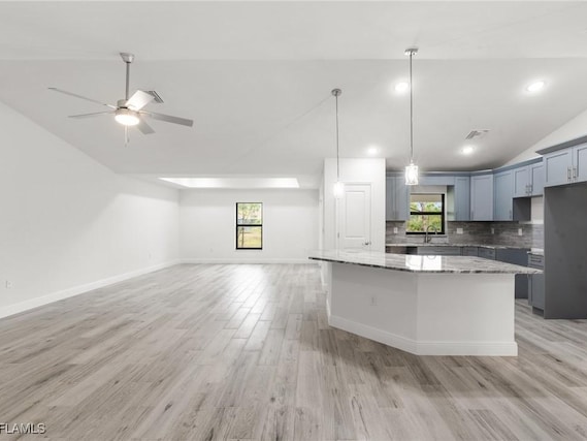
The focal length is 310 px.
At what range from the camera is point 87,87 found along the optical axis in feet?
13.3

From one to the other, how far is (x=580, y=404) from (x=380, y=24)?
125 inches

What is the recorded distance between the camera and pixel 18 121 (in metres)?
4.59

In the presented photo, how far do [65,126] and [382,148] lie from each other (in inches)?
208

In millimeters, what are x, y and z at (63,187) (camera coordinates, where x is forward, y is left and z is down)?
(5457, 3985, -571)

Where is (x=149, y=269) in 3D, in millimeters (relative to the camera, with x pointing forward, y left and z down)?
(8217, 3800, 1285)

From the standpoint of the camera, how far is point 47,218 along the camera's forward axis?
16.9 ft

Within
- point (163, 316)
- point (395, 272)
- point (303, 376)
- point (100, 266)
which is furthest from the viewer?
point (100, 266)

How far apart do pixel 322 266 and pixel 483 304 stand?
4.00m

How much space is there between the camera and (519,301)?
5.06 metres

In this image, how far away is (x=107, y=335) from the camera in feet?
11.9

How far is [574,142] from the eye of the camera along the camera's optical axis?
3.61 m

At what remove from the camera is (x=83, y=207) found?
595 centimetres

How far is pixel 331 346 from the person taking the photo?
318cm

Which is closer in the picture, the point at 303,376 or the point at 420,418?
the point at 420,418

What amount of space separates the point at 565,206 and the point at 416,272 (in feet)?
9.76

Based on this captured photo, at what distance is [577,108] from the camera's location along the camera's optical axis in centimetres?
433

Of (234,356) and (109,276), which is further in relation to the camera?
(109,276)

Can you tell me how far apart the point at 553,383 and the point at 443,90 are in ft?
11.5

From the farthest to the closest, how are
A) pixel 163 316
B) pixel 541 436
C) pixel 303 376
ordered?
pixel 163 316 > pixel 303 376 > pixel 541 436

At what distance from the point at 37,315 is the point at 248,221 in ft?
20.2

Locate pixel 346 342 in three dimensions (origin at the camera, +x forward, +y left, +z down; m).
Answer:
(3.28, -0.57, 1.32)

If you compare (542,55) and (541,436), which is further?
(542,55)
